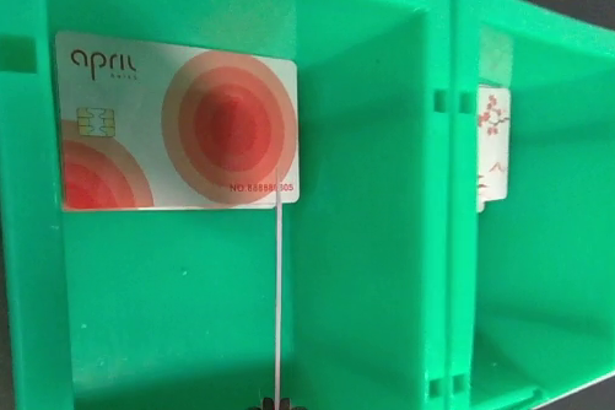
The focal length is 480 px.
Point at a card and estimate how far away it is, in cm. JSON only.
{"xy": [170, 125], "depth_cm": 16.3}
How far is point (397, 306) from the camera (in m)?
0.159
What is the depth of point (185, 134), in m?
0.166
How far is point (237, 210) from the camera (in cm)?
19.8
